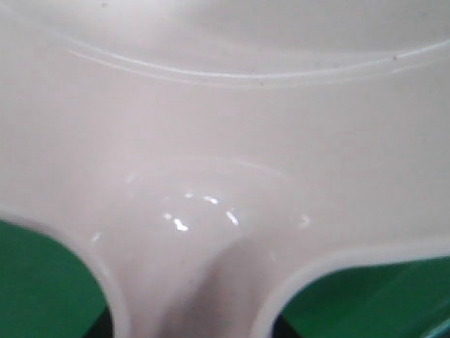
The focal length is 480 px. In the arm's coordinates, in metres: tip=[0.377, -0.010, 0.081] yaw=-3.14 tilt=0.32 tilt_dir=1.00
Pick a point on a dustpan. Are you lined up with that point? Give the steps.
Dustpan: at (201, 145)
Going straight down, the gripper lands at: (190, 329)
Offset right in the image ~ -0.003 m
Offset up in the image ~ 0.037 m
Image right, in the arm's axes = (cos(yaw), sin(yaw)) = (cos(-3.14), sin(-3.14)) = (-1.000, -0.002)
Image up, in the arm's axes = (-sin(yaw), cos(yaw)) = (0.002, -1.000)
Move = offset right * image right + offset up * image up = -0.003 * (-1.000, -0.002) + 0.037 * (0.002, -1.000) = (0.003, -0.037) m
New position = tip + move = (0.377, -0.010) + (0.003, -0.037) = (0.380, -0.047) m
Length of the move = sqrt(0.003**2 + (-0.037)**2) = 0.037 m
Lined up (within 0.02 m)? 0.037 >= 0.02, so no
